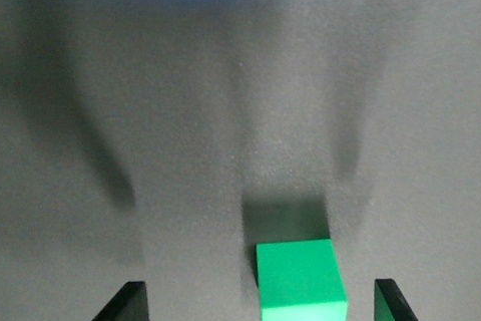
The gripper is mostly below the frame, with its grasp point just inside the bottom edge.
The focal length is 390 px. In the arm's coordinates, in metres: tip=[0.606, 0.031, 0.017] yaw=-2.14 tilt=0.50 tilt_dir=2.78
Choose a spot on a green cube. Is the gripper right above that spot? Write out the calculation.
Green cube: at (302, 296)
Where the gripper would land: (262, 305)
Gap right in the picture: about 0.017 m
Gap up in the picture: about 0.009 m
Picture right, in the arm's axes = (cos(yaw), sin(yaw)) = (cos(-2.14), sin(-2.14)) = (-0.539, -0.842)
Picture up, in the arm's axes = (-sin(yaw), cos(yaw)) = (0.842, -0.539)
Move = gap right * picture right + gap up * picture up = 0.017 * (-0.539, -0.842) + 0.009 * (0.842, -0.539) = (-0.002, -0.019) m
Goal = tip + move = (0.606, 0.031) + (-0.002, -0.019) = (0.604, 0.012) m
Length of the move = sqrt((-0.002)^2 + (-0.019)^2) = 0.019 m
Lined up (within 0.02 m)? 0.019 < 0.02, so yes
